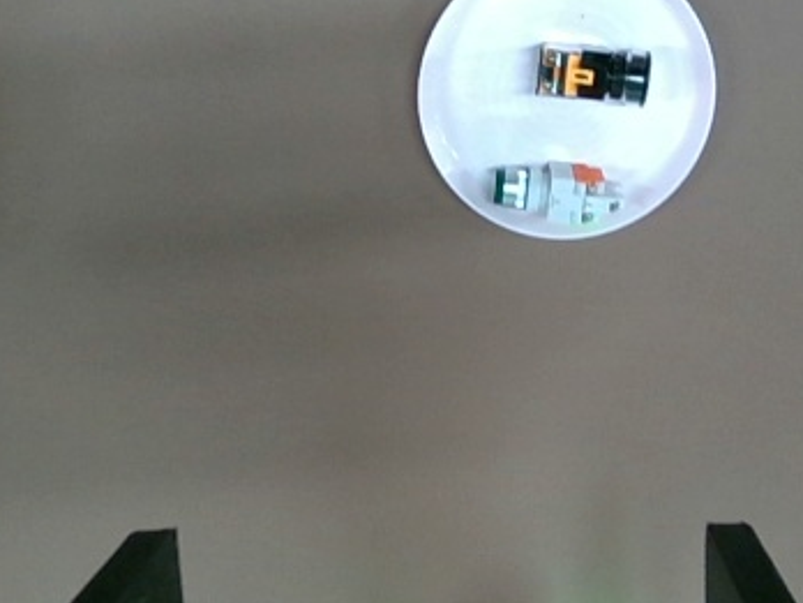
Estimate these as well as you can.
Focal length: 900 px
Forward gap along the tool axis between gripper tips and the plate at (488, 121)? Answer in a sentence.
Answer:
Measured along the approach axis, the fingertips are short of the plate at (488, 121) by 41.9 cm.
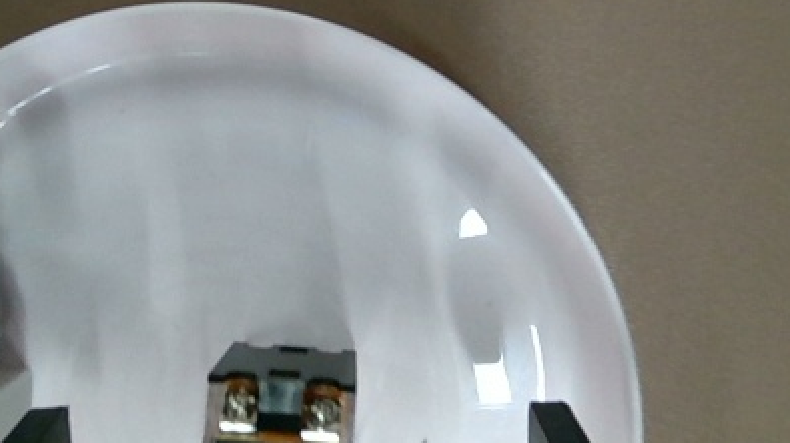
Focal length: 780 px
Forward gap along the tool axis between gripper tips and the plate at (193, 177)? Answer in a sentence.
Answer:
Measured along the approach axis, the fingertips are short of the plate at (193, 177) by 1.8 cm.
